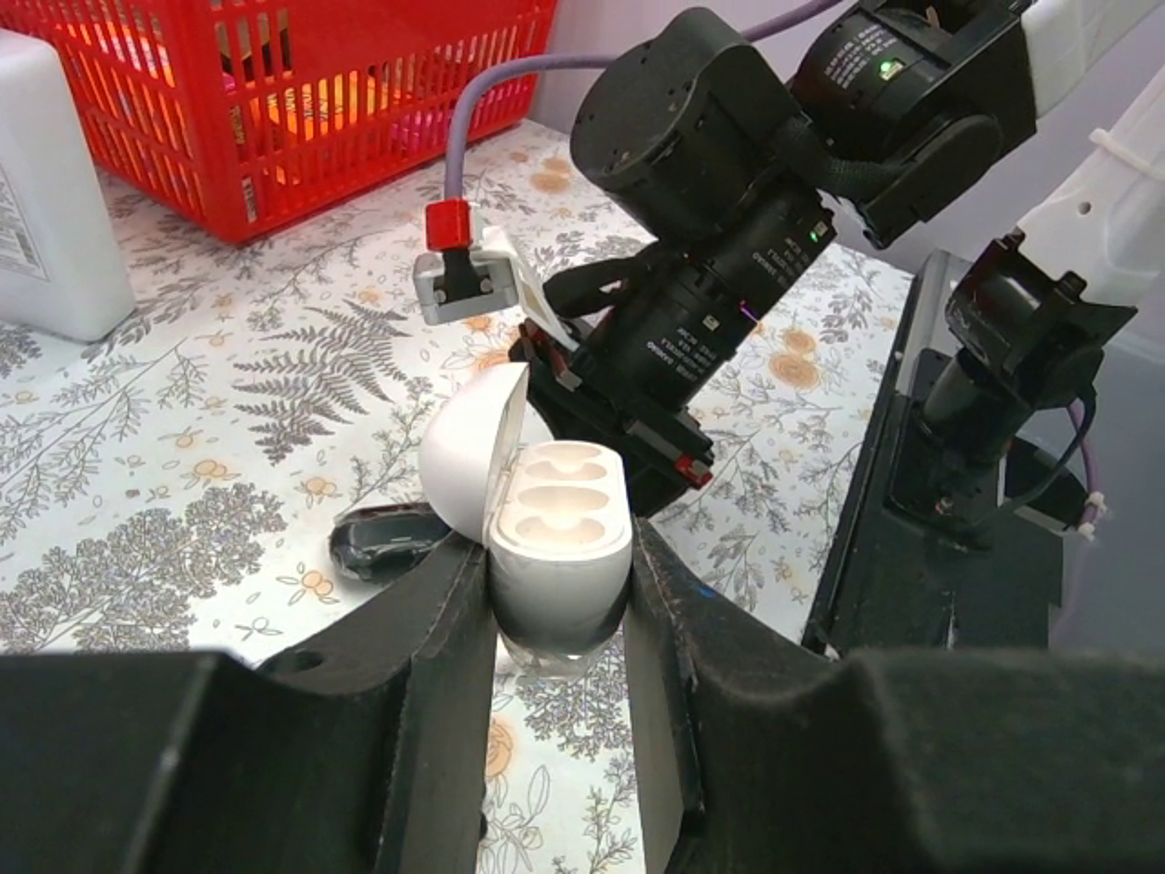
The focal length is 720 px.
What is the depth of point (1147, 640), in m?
0.423
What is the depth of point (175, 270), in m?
0.499
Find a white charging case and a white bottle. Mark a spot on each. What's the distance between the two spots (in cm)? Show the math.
White charging case: pixel (548, 508), depth ≈ 12.2 cm
White bottle: pixel (62, 268), depth ≈ 39.9 cm
Gap across the image ≈ 30.3 cm
Depth gap = 39.9 - 12.2 = 27.7 cm
Straight-line distance = √(gap across the image² + depth gap²) = √(30.3² + 27.7²) = 41.1 cm
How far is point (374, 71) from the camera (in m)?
0.540
